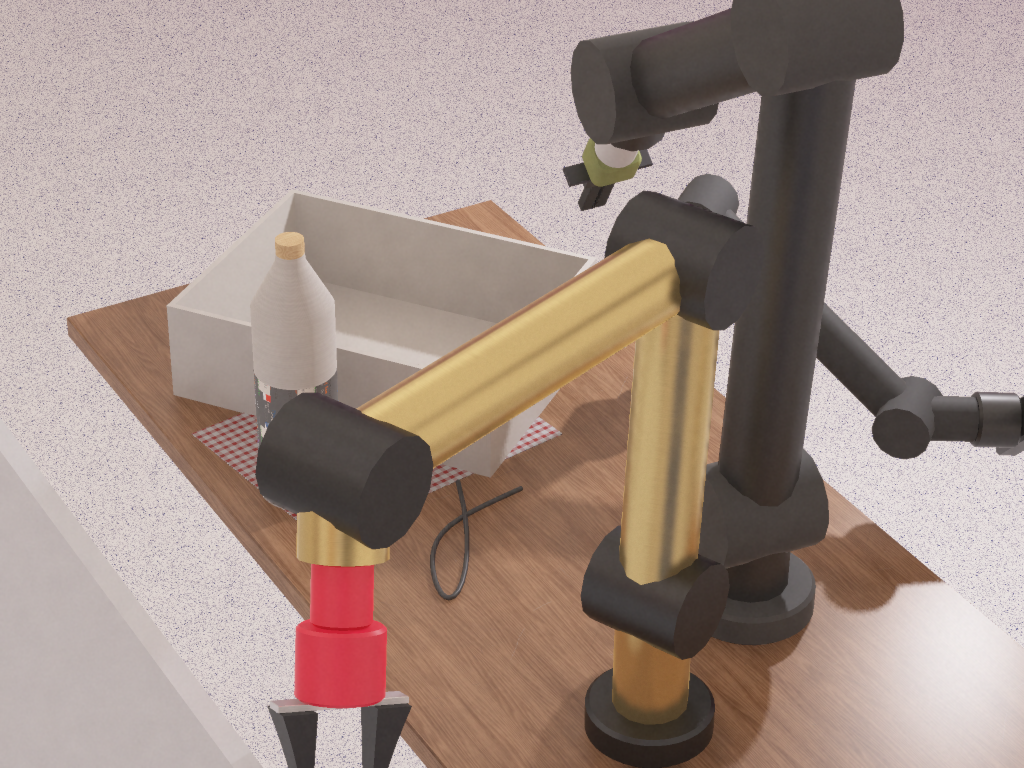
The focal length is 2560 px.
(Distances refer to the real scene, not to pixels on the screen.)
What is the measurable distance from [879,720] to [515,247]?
2.632 ft

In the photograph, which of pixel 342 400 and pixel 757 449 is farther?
pixel 342 400

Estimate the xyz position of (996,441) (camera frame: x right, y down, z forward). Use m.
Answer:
(0.513, 0.061, 2.705)

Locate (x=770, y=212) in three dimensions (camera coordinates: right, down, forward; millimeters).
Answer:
(233, -154, 2300)

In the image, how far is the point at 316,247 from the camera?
312.8 centimetres

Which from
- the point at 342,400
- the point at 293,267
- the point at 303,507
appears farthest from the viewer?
the point at 342,400

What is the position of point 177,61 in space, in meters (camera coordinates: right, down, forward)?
(-0.678, -0.654, 5.184)

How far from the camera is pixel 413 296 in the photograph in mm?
3104

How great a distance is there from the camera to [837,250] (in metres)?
4.56

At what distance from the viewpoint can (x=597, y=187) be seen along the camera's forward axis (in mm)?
2716

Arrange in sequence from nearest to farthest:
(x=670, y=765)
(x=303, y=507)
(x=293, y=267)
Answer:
(x=303, y=507) → (x=670, y=765) → (x=293, y=267)

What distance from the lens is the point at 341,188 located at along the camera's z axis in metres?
4.74

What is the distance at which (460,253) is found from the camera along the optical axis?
119.76 inches

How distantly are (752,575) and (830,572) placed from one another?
0.497 feet

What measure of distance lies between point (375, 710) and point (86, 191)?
112.27 inches

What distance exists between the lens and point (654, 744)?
2391 mm

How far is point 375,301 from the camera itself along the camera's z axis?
3113 mm

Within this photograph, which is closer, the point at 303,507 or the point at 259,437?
the point at 303,507

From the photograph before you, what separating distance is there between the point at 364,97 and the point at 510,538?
2.47 meters

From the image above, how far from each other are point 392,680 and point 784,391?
1.580ft

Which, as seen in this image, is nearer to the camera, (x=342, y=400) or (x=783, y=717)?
(x=783, y=717)

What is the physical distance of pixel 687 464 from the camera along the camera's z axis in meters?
2.26

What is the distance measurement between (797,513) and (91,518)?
1636 mm
